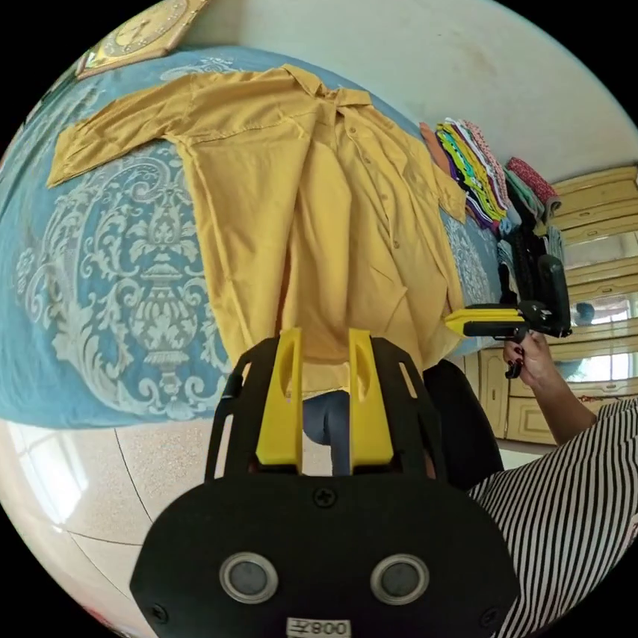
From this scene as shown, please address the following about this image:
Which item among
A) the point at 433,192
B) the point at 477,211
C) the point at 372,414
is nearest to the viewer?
the point at 372,414

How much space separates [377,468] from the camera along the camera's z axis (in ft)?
0.19

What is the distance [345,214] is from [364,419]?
0.998 ft

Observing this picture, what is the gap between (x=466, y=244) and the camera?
2.066 ft

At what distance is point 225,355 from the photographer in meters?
0.22

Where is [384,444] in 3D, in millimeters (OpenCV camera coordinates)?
(22, 42, 61)

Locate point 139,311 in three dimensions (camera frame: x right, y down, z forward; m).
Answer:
(-0.194, -0.013, 0.179)

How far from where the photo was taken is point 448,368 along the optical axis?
407 millimetres

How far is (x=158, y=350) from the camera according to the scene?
18.2 centimetres

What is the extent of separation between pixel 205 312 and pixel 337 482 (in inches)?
8.69

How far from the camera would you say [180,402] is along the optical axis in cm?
18.4

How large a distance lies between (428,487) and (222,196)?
12.58 inches

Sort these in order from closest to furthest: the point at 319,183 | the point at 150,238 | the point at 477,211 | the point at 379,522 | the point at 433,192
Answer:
1. the point at 379,522
2. the point at 150,238
3. the point at 319,183
4. the point at 433,192
5. the point at 477,211

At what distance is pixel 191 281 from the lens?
0.21m

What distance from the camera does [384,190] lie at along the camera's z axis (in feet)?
1.33

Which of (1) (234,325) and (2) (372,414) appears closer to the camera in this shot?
(2) (372,414)

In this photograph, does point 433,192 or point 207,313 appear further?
point 433,192

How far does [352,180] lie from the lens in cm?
36.0

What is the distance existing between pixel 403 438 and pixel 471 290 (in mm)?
705

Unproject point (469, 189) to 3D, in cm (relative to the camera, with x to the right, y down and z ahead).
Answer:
(57.5, -51.9, 60.9)

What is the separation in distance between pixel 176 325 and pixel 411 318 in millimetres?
356

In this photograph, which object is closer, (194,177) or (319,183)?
(194,177)

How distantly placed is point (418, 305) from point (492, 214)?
800 millimetres
